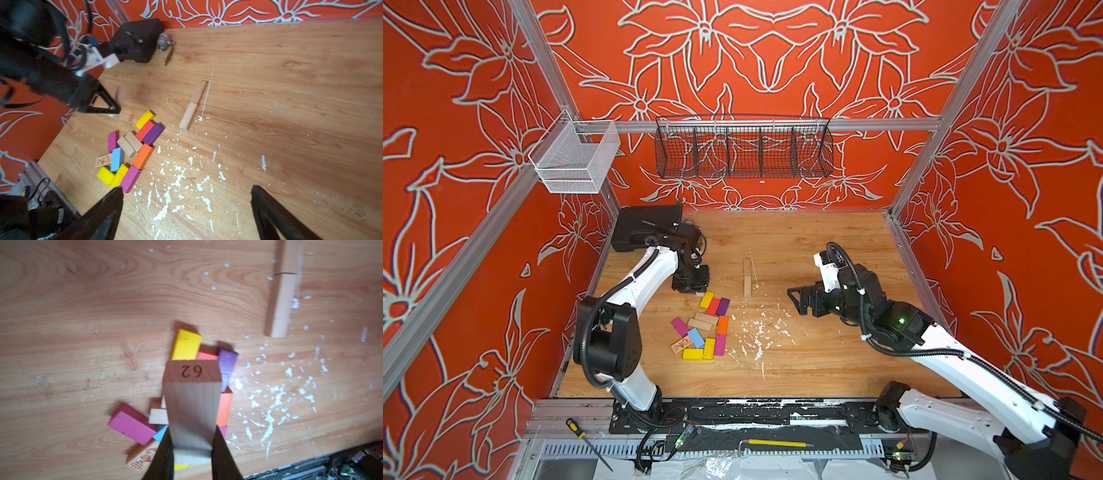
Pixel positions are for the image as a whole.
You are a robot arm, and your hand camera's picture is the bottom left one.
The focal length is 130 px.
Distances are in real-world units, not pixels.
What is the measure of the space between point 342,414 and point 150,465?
0.451 meters

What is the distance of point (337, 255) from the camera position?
0.189 metres

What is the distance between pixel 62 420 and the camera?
177mm

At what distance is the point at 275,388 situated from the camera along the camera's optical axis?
240mm

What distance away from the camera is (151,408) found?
7.32 inches

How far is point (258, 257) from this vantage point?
0.551 ft

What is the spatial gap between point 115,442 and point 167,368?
0.217m

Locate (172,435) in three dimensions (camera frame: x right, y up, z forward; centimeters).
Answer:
(-1.2, -4.1, 7.4)

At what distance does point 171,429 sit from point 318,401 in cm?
34.7

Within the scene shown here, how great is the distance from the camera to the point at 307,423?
0.962ft

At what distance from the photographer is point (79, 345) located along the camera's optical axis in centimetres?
15.5

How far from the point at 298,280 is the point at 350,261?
89mm

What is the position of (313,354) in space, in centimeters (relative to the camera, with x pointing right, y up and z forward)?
(21.0, 0.3, 23.6)

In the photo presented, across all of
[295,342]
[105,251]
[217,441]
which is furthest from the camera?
[295,342]

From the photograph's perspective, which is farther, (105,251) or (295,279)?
(295,279)

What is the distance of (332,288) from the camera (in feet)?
0.669

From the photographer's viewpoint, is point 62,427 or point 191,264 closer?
point 191,264
